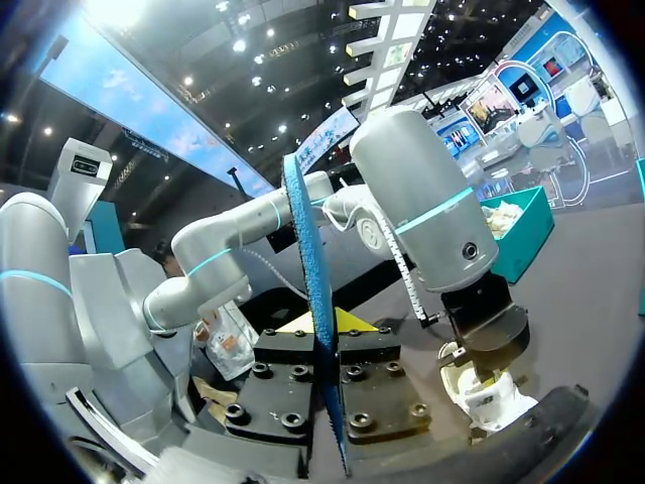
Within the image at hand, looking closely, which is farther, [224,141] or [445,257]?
[224,141]

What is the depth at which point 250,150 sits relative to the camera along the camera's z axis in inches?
242.67

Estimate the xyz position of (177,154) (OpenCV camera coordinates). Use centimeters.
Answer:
(-422.4, -220.5, 469.0)

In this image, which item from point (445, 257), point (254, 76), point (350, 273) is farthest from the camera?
point (254, 76)

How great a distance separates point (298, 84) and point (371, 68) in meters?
2.358

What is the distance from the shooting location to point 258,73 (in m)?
4.159

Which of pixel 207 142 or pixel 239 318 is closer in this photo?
pixel 239 318

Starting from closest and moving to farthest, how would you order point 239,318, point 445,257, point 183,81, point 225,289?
1. point 445,257
2. point 225,289
3. point 239,318
4. point 183,81

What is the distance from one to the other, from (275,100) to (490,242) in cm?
641.1

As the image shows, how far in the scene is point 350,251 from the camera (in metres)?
2.716

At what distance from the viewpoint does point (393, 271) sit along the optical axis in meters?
2.742

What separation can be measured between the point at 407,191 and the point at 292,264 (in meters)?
2.572

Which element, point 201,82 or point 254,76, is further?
point 254,76

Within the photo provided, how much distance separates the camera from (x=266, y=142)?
6.239 m

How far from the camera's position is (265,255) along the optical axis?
8.749 ft

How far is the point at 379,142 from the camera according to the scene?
176mm

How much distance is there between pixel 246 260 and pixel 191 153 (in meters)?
4.505

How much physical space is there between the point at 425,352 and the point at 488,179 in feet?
20.155

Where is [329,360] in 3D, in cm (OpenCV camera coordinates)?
(0.1, 5.6, 8.3)

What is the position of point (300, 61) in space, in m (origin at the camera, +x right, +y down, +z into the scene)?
(-0.698, -4.553, 4.306)

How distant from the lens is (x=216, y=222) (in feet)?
1.378

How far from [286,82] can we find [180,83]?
2.867 metres

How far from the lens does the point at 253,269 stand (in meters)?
2.632
